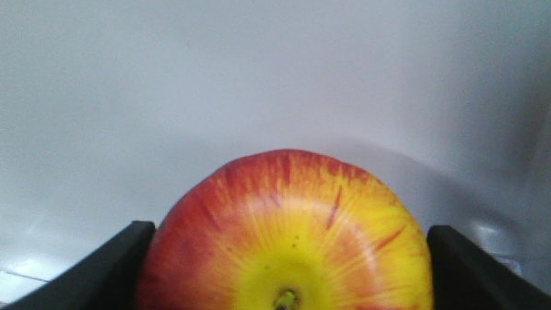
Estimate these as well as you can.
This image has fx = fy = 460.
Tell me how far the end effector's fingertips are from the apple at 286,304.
About 0.027 metres
